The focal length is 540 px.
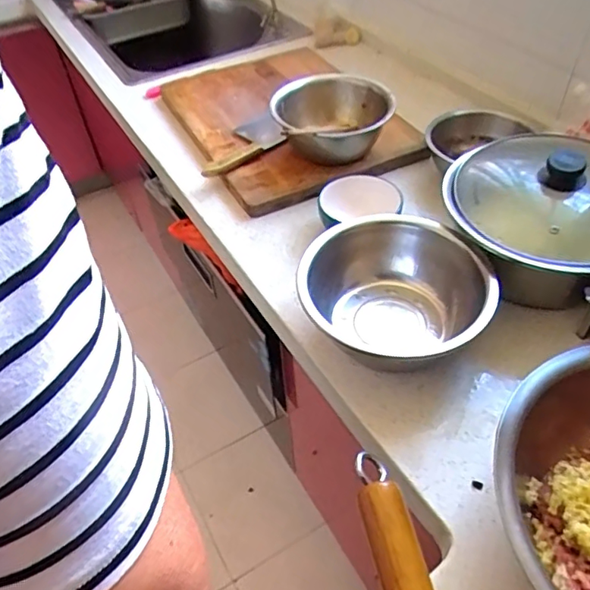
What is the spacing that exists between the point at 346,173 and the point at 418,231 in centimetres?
18.4

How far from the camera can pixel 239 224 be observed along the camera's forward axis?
2.649ft

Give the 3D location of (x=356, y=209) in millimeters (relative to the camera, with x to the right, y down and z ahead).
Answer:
(85, -119, 749)

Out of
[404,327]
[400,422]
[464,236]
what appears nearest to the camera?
[400,422]

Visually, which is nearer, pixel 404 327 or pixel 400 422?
pixel 400 422

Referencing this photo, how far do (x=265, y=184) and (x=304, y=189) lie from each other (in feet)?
0.214

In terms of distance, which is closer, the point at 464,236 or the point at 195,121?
the point at 464,236

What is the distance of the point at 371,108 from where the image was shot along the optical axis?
2.774 feet

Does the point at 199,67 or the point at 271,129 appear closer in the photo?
the point at 271,129

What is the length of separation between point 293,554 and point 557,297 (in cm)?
86.8

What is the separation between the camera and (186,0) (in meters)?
1.466

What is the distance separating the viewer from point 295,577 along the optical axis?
117.1 cm

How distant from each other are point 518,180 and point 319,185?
0.274m

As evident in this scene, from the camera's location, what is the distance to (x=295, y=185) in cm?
81.2

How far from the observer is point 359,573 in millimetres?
1127

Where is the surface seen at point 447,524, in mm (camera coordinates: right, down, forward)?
(144, 217, 506)

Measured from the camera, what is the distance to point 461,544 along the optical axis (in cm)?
49.4

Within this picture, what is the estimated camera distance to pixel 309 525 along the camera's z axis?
3.929 feet

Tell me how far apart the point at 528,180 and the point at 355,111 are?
1.003 ft

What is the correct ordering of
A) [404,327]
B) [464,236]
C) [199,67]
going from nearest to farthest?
[464,236], [404,327], [199,67]

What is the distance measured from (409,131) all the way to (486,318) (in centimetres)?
39.7

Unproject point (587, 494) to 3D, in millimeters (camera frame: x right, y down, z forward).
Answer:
(245, 167, 449)

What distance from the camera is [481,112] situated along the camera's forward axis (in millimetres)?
897
